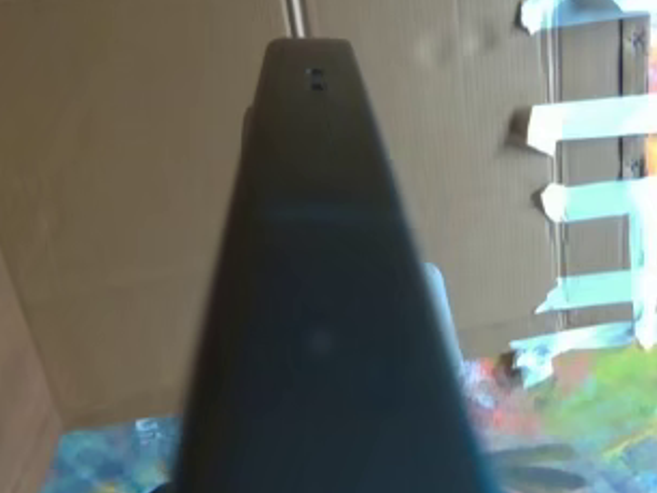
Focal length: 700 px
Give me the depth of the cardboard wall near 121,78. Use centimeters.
84.6 centimeters
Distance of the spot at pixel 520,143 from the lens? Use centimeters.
94.6 centimeters
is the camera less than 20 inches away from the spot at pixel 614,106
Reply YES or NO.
NO
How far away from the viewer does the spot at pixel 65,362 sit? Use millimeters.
966 millimeters
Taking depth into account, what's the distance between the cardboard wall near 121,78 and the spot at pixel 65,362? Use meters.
0.411 meters
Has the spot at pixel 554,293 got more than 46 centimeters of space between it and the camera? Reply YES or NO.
YES
